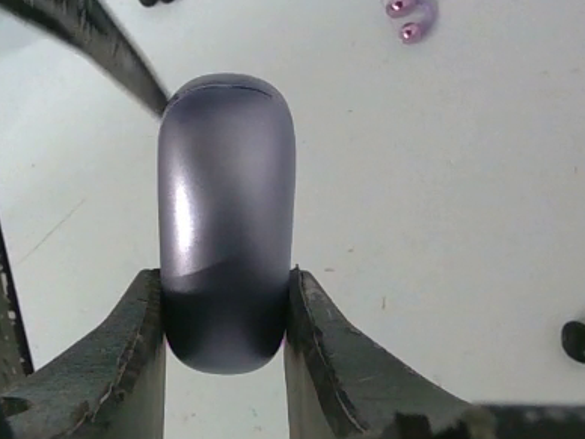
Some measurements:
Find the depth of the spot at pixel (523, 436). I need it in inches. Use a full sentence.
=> The camera is separated from the spot at pixel (523, 436) by 1.4 in.
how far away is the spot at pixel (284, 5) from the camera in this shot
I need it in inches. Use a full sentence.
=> The range from the camera to the spot at pixel (284, 5) is 16.8 in.
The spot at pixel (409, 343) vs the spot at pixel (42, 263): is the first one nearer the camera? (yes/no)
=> yes
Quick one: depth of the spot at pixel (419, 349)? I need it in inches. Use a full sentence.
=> From where the picture was taken, the spot at pixel (419, 349) is about 14.8 in away.
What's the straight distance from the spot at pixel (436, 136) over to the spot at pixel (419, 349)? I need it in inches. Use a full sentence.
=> A straight line from the spot at pixel (436, 136) to the spot at pixel (419, 349) would be 4.9 in long.
